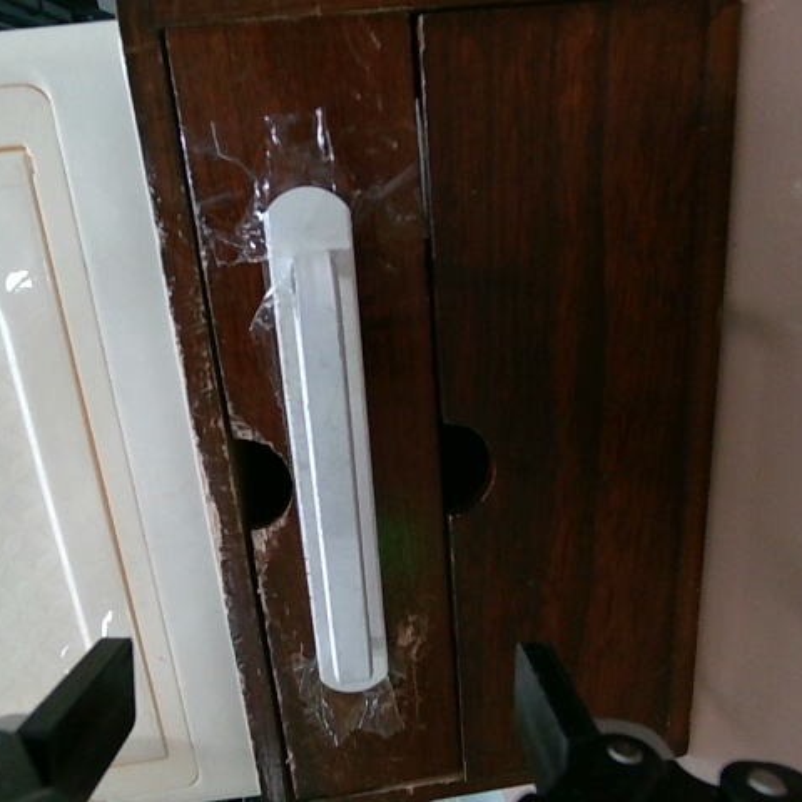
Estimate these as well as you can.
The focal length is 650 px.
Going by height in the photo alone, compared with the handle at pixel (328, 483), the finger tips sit lower.
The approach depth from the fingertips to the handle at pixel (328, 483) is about 2.5 in.
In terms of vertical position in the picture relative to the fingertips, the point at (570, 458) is further up.
